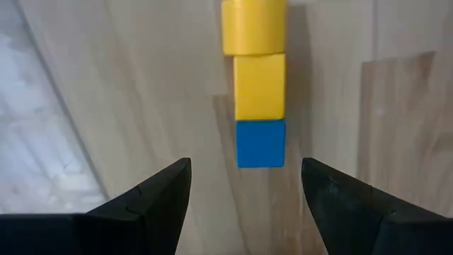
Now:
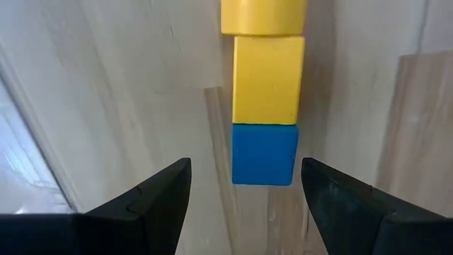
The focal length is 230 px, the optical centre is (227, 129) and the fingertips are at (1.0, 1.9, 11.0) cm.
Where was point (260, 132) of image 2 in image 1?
[257, 126]
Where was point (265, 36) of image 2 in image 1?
[256, 55]
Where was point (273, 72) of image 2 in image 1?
[264, 81]
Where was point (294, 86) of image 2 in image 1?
[280, 91]
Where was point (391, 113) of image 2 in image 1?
[360, 108]
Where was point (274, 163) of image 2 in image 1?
[269, 149]
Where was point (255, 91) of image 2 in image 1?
[252, 95]
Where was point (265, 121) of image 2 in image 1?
[259, 117]
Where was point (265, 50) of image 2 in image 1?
[257, 65]
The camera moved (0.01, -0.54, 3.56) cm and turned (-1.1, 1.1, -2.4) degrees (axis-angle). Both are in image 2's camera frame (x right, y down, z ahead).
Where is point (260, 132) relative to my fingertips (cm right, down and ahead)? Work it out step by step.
Same point in image 1: (257, 126)
Lens distortion: small
Without the rotation = (257, 126) rotated by (1.1, -1.1, 2.4) degrees = (253, 123)
Disparity in y = 123 − 132 = -9 px, too small to triangulate
Estimated depth ≈ 10.5 cm
Right of the camera = (x − centre x) × depth / focal length = (260 − 227) × 10.5 / 230 = 1.5 cm
Down from the camera = (y − centre y) × depth / focal length = (132 − 129) × 10.5 / 230 = 0.1 cm
From the fingertips = (right, down, depth) − fingertips = (1.5, 0.1, 10.5) − (1.0, 1.9, 11.0) = (0.5, -1.8, -0.5) cm
Is that point where the fingertips would close? no
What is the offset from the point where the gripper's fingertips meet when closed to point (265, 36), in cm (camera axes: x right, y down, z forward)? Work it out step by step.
Same point in image 1: (256, 55)
Lens distortion: small, but the shift is too small to rely on once the turn is undone
Estimated depth ≈ 9.5 cm
Right of the camera = (x − centre x) × depth / focal length = (265 − 227) × 9.5 / 230 = 1.6 cm
Down from the camera = (y − centre y) × depth / focal length = (36 − 129) × 9.5 / 230 = -3.8 cm
From the fingertips = (right, down, depth) − fingertips = (1.6, -3.8, 9.5) − (1.0, 1.9, 11.0) = (0.6, -5.7, -1.5) cm
Is that point where the fingertips would close? no
